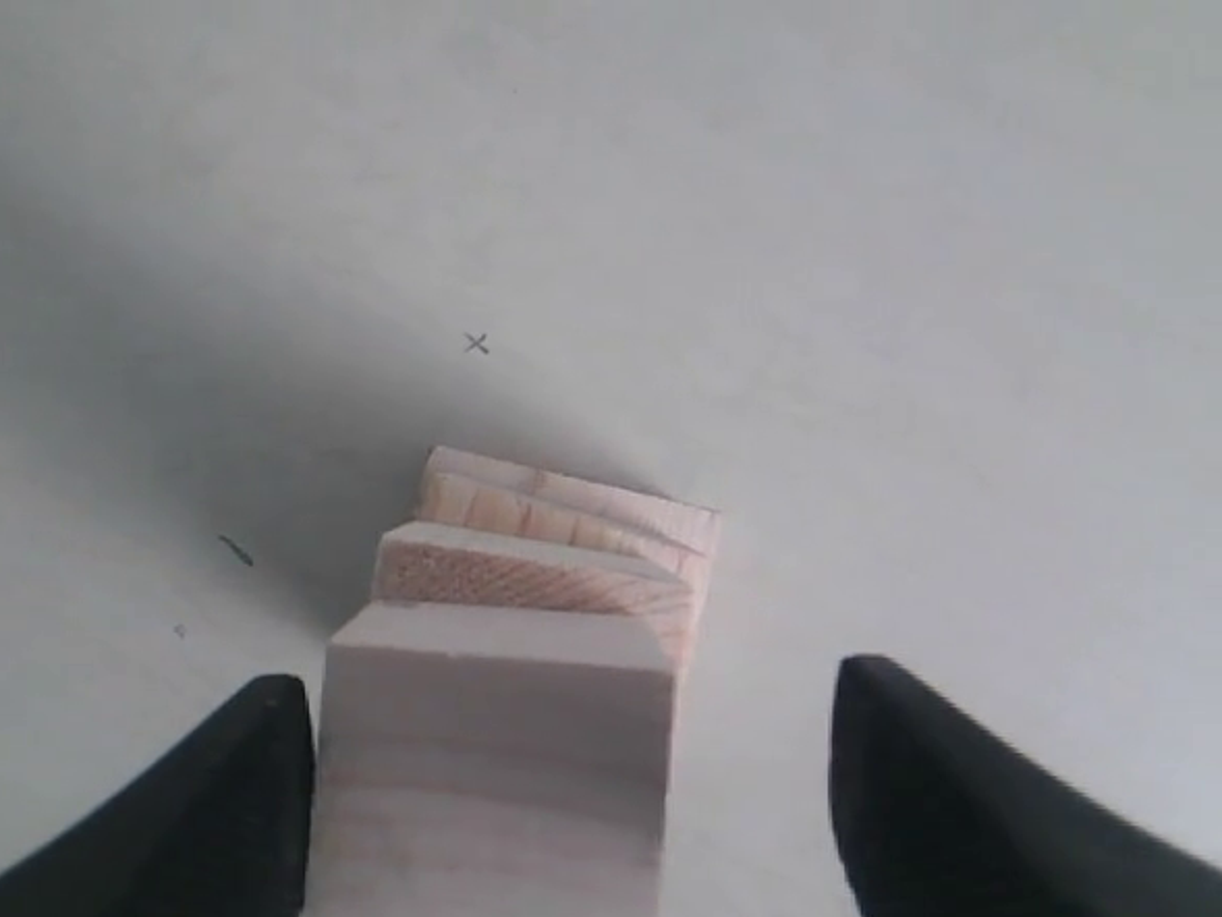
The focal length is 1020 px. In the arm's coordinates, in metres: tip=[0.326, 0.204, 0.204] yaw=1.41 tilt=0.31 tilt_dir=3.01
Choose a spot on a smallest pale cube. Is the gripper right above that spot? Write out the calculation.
Smallest pale cube: pixel (486, 845)
Spot straight below the gripper: (568, 744)
Offset right in the image ~ -0.009 m
Offset up in the image ~ -0.011 m
Image right, in the arm's axes = (cos(yaw), sin(yaw)) = (cos(1.41), sin(1.41)) = (0.160, 0.987)
Image up, in the arm's axes = (-sin(yaw), cos(yaw)) = (-0.987, 0.160)
Move = offset right * image right + offset up * image up = -0.009 * (0.160, 0.987) + (-0.011) * (-0.987, 0.160) = (0.009, -0.011) m
Goal = tip + move = (0.326, 0.204) + (0.009, -0.011) = (0.335, 0.193) m
Distance to move = sqrt(0.009**2 + (-0.011)**2) = 0.014 m
Lined up (within 0.02 m)? 0.014 < 0.02, so yes
